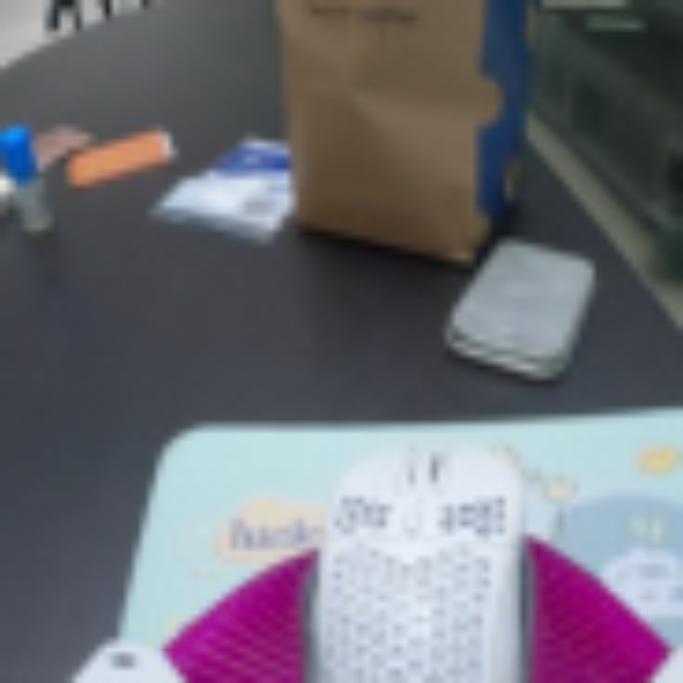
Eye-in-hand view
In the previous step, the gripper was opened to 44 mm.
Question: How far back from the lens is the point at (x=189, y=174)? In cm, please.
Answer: 51.3 cm.

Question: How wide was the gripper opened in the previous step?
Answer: It was opened to 44 mm.

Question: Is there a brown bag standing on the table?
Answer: Yes, a brown bag is standing on the table.

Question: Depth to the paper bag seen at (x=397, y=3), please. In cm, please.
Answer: 29.3 cm.

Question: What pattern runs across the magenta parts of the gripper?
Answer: Stripes

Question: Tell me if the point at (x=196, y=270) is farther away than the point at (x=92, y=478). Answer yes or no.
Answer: Yes.

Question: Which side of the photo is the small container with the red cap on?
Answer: The left, but its cap is blue.

